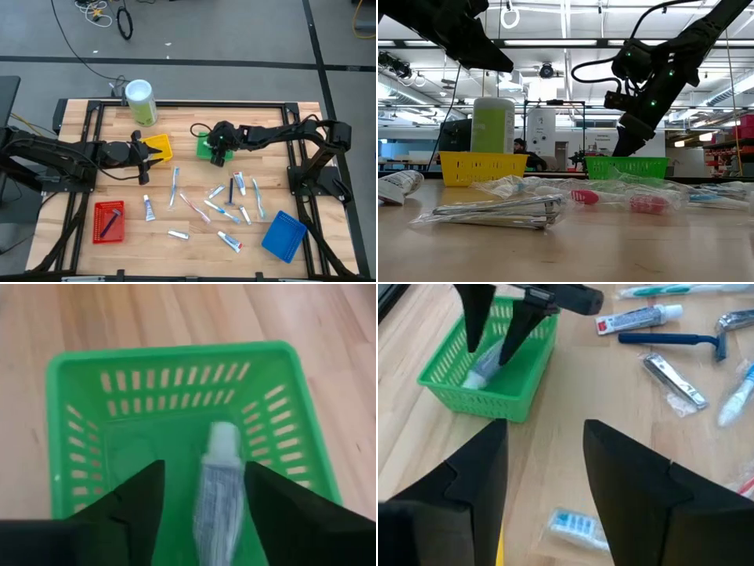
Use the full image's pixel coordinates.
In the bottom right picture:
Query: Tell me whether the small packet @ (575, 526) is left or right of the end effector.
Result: right
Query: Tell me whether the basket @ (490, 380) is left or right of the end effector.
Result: left
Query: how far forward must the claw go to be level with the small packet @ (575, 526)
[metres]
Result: 0.113 metres
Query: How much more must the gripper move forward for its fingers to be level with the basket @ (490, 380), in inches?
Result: 10.9 inches
